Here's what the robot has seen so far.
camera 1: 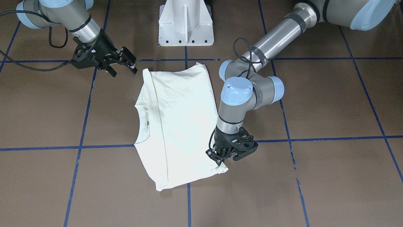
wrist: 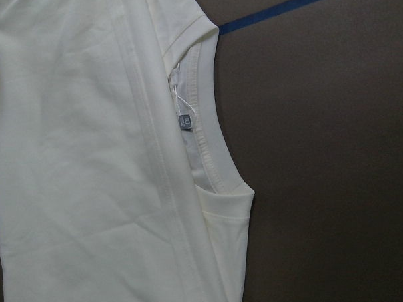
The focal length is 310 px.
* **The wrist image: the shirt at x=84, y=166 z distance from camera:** 13.8 inches
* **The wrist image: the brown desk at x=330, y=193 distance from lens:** 10.0 inches
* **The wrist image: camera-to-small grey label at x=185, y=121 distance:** 12.1 inches
